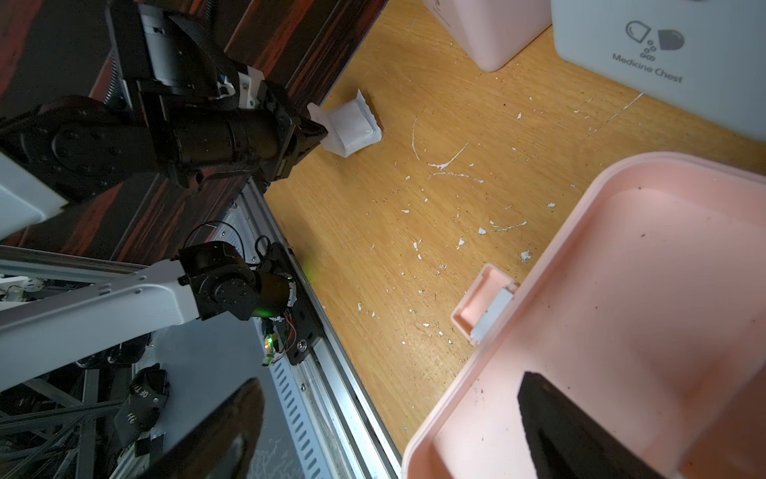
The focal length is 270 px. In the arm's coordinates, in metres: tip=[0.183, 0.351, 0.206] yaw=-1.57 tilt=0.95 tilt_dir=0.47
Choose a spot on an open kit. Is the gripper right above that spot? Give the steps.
Open kit: at (662, 290)
Where the gripper would land: (459, 372)
Offset right in the image ~ 0.099 m
Offset up in the image ~ 0.038 m
Image right, in the arm's axes = (cos(yaw), sin(yaw)) = (cos(-1.57), sin(-1.57)) = (0.001, -1.000)
Image up, in the arm's axes = (-sin(yaw), cos(yaw)) = (1.000, 0.001)
Move = offset right * image right + offset up * image up = 0.099 * (0.001, -1.000) + 0.038 * (1.000, 0.001) = (0.038, -0.099) m
New position = tip + move = (0.183, 0.351) + (0.038, -0.099) = (0.221, 0.252) m
Distance to move = sqrt(0.038**2 + (-0.099)**2) = 0.106 m
Lined up (within 0.02 m)? 0.106 >= 0.02, so no
